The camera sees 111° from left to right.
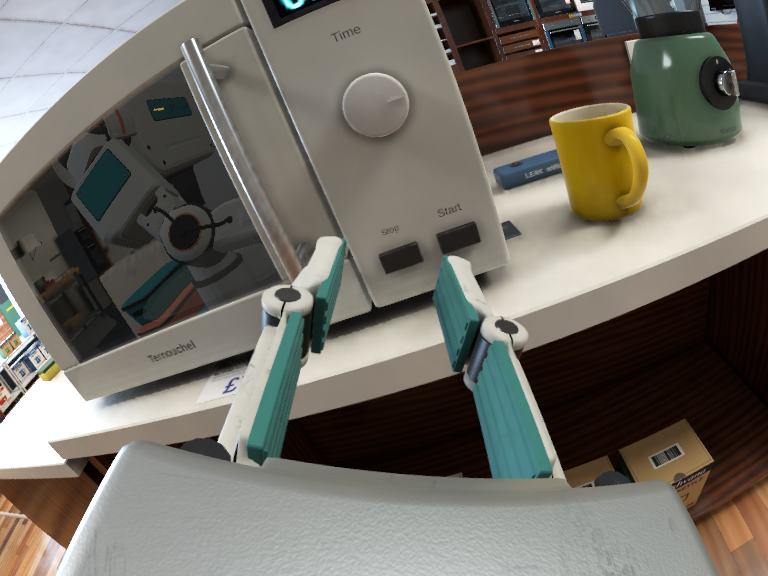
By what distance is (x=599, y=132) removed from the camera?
275 millimetres

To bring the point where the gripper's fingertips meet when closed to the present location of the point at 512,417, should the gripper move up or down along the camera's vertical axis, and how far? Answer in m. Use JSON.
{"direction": "down", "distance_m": 0.034}

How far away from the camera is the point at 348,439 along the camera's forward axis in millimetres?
1046

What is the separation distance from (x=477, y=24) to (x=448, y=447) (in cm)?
570.5

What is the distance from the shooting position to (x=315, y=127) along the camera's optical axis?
0.799 feet

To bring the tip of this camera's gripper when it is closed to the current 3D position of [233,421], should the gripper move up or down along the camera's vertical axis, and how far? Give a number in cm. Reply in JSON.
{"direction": "down", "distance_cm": 3.1}

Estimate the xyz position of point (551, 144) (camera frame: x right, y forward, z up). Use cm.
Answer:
(28.7, 60.5, 24.6)

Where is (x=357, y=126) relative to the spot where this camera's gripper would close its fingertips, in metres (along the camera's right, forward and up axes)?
(-0.019, 0.051, 0.097)

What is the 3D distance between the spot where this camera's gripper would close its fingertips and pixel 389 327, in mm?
138

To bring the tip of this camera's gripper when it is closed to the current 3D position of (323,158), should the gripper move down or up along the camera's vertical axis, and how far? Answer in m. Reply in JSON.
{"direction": "up", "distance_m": 0.087}

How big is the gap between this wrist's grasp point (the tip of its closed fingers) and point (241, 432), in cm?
10.8

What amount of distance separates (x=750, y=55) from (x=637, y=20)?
0.42 m

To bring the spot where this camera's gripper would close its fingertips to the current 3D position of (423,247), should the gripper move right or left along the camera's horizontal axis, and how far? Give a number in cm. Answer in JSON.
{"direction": "right", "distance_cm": 2.5}

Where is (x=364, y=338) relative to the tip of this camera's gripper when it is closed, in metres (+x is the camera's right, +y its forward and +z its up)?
(-0.019, 0.134, -0.040)

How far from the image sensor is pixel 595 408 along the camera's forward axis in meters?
0.93

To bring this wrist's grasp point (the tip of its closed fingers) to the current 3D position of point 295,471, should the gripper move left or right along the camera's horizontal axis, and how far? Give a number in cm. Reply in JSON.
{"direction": "left", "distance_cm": 1.7}

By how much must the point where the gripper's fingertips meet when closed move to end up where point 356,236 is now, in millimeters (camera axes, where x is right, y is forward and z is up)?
(-23, 107, 36)

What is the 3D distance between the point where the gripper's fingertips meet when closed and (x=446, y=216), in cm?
11.9

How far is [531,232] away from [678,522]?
13.23 inches

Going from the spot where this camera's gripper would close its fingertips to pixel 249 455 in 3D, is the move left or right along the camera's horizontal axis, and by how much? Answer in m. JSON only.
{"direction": "left", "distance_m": 0.031}
